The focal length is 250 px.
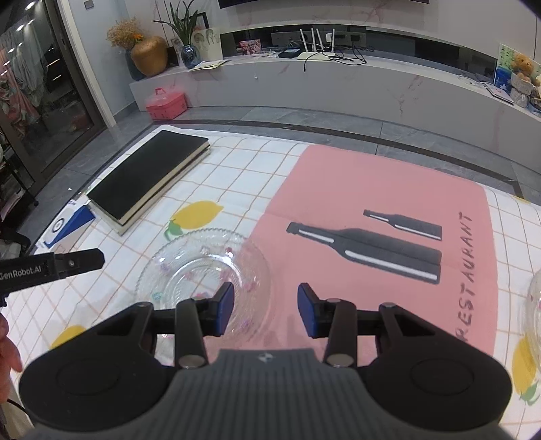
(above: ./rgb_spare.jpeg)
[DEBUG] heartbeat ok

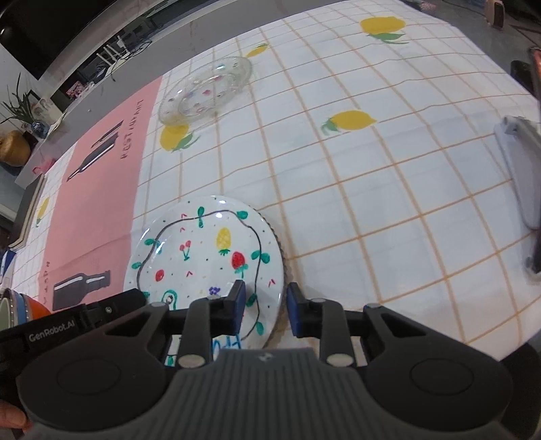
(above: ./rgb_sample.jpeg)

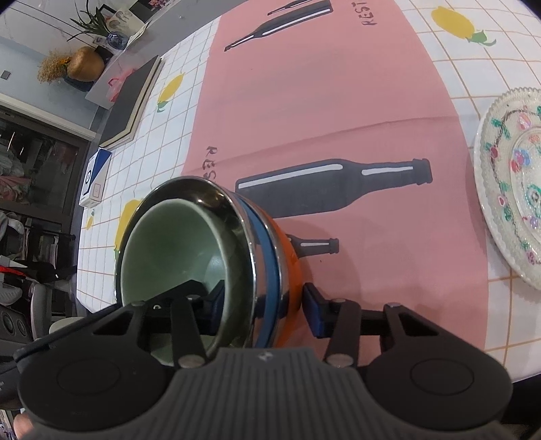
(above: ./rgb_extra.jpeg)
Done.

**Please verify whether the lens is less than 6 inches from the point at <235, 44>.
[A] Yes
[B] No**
[B]

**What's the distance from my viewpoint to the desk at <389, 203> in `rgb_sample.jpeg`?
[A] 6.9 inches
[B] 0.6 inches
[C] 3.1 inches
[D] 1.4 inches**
[A]

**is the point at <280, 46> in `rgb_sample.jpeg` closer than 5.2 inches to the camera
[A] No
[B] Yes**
[A]

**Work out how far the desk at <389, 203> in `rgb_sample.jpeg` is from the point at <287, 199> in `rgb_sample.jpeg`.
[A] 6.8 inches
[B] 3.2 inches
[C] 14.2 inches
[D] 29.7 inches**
[B]

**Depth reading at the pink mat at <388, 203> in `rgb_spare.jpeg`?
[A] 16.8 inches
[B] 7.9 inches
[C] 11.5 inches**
[C]

